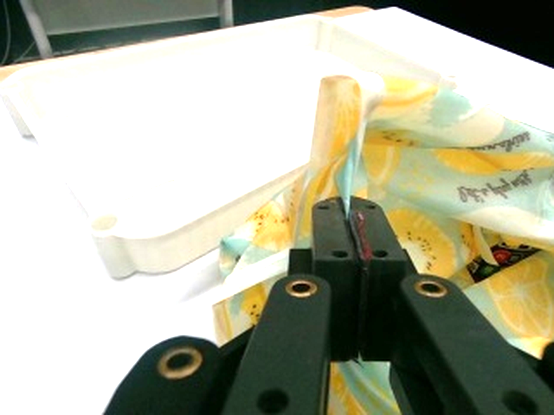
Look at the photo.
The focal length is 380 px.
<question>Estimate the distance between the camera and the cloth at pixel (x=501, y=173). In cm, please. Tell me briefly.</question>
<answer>Roughly 14.1 cm from the viewpoint.</answer>
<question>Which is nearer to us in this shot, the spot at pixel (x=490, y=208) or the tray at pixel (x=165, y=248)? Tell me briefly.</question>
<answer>The spot at pixel (x=490, y=208).</answer>
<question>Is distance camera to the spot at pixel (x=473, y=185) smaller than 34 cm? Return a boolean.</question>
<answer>true</answer>
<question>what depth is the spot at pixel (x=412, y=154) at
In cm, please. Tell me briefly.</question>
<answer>Depth: 13.8 cm.</answer>
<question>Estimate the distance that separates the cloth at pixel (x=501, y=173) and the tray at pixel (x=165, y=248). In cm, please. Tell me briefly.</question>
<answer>They're about 15.8 cm apart.</answer>
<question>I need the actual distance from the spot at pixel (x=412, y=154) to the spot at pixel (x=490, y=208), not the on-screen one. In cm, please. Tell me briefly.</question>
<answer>About 3.7 cm, straight-line.</answer>
